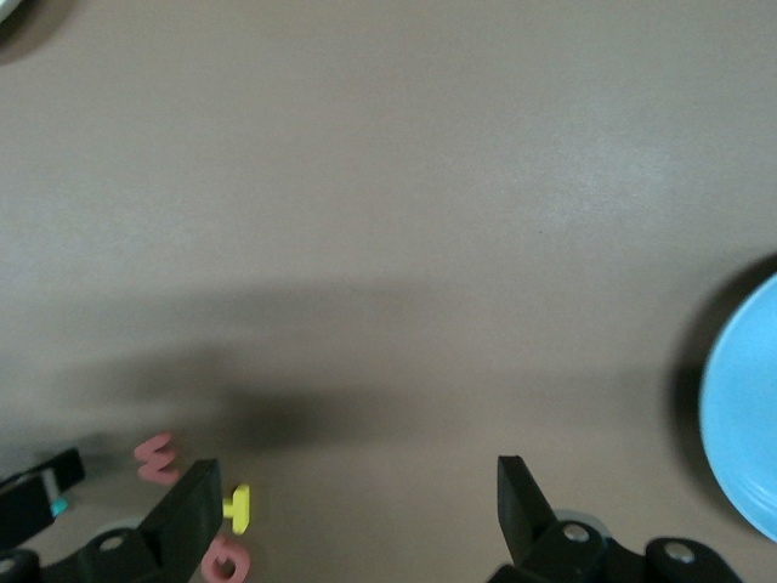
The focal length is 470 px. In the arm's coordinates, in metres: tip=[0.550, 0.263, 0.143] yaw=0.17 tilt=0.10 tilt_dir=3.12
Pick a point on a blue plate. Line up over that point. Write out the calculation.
Blue plate: pixel (737, 413)
Going straight down, the gripper lands at: (395, 363)
Gap right in the image: about 0.212 m
Gap up in the image: about -0.028 m
Image right, in the arm's axes = (cos(yaw), sin(yaw)) = (cos(0.17), sin(0.17)) = (0.986, 0.169)
Image up, in the arm's axes = (-sin(yaw), cos(yaw)) = (-0.169, 0.986)
Move = gap right * image right + gap up * image up = 0.212 * (0.986, 0.169) + (-0.028) * (-0.169, 0.986) = (0.214, 0.008) m
New position = tip + move = (0.550, 0.263) + (0.214, 0.008) = (0.764, 0.271) m
Distance to move = sqrt(0.214^2 + 0.008^2) = 0.214 m
Lined up before moving (within 0.02 m)? 0.214 >= 0.02, so no
